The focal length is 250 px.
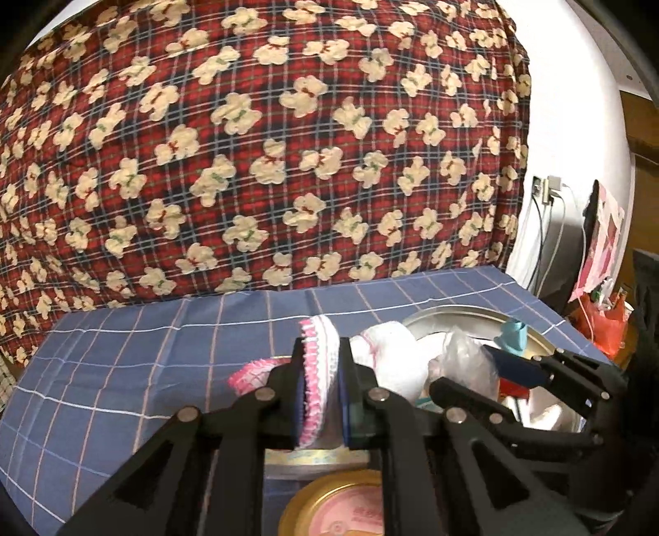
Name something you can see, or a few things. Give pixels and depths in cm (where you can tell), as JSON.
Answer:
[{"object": "round gold lid", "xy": [334, 507]}, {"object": "pink bag", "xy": [601, 238]}, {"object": "blue checked cloth", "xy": [124, 363], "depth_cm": 28.6}]

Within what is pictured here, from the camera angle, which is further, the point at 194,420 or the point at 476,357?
the point at 476,357

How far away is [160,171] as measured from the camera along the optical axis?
312 mm

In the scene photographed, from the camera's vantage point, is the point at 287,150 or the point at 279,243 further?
the point at 279,243

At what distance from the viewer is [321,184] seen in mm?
413

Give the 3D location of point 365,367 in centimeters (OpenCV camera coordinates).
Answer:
(1.8, 3.5, 9.9)

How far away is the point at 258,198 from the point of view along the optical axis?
392 mm

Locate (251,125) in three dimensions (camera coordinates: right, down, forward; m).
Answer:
(-0.110, -0.240, 0.323)

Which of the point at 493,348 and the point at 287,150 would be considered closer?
the point at 493,348

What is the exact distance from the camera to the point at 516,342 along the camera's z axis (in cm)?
22.0

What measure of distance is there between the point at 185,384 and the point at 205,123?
379 mm

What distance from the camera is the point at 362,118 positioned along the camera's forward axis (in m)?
0.37

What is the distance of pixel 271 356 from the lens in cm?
33.7

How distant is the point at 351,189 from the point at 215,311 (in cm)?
33.0

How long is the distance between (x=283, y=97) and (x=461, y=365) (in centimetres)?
41.1

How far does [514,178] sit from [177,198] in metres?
0.76

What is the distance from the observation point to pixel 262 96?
30.4cm

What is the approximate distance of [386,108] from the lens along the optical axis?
37.3cm
